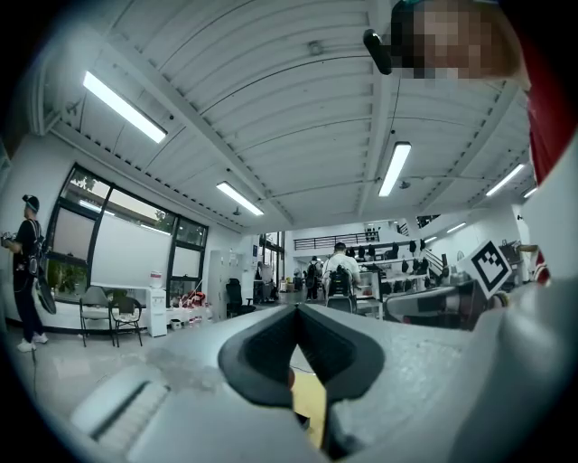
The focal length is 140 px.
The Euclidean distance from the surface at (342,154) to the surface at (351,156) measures 0.5 feet.
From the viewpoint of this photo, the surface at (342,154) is 5.4 feet away.
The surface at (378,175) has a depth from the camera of 6.6 feet.
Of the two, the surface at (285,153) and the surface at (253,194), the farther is the surface at (253,194).
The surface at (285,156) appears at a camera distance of 5.7 feet.
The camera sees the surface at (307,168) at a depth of 6.4 feet.
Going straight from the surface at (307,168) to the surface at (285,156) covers 1.3 feet.
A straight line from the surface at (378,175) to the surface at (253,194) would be 7.8 feet long.
